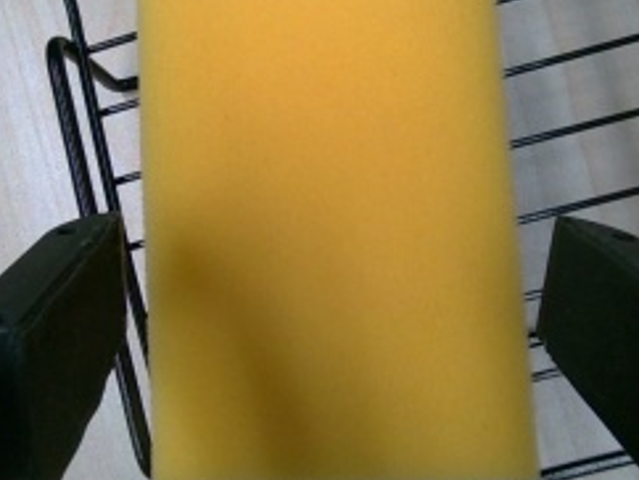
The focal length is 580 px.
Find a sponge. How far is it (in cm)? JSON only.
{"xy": [331, 191], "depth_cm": 10.4}
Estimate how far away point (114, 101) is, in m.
0.182
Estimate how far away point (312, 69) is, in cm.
10.6
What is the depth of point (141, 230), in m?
0.178
